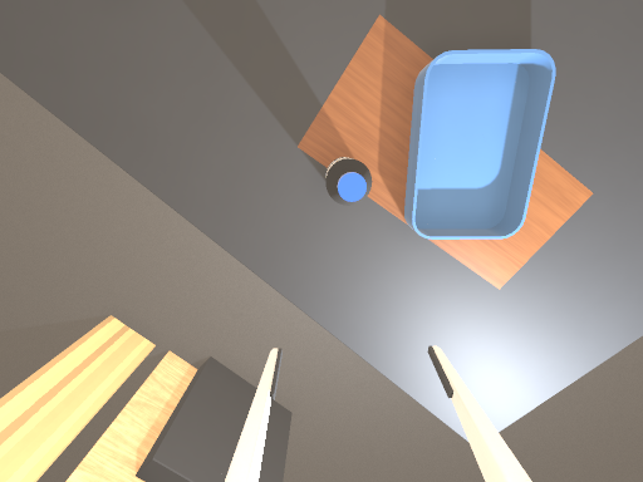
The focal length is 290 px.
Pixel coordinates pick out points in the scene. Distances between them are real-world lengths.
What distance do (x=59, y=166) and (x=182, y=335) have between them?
3.359ft

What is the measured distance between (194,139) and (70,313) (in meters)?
1.734

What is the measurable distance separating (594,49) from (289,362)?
1674 mm

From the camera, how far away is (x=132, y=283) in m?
1.508

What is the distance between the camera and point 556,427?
175.2 centimetres

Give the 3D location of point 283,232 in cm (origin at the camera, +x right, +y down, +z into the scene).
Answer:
(-6.4, -1.4, 47.5)

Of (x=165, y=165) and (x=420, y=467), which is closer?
(x=165, y=165)

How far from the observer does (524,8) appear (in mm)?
376

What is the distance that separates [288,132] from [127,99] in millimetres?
239

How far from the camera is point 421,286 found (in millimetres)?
500

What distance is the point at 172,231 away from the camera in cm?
141.9

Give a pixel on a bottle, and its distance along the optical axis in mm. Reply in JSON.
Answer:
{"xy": [348, 182], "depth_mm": 295}

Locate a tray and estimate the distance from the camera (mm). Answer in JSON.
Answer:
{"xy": [476, 142], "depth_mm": 424}

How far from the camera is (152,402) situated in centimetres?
136.3

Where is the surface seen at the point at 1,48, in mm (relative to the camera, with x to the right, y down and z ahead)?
(-450, -271, 401)

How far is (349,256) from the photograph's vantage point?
486 millimetres

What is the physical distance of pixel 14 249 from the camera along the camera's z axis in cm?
146.3

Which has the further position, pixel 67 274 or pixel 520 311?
pixel 67 274

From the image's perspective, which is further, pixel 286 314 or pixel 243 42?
pixel 286 314
